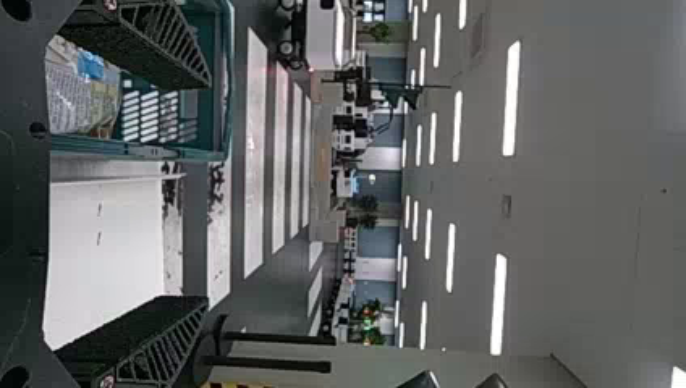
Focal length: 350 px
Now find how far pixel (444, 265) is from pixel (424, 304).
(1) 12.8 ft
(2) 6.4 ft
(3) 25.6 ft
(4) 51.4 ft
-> 2
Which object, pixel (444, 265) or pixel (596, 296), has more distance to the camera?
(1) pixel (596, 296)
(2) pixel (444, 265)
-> 2
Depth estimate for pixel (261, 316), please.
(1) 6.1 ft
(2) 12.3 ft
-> 2
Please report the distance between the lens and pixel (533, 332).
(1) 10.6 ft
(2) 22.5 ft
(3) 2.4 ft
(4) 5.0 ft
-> 1
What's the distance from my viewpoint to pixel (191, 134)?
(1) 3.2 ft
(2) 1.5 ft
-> 2
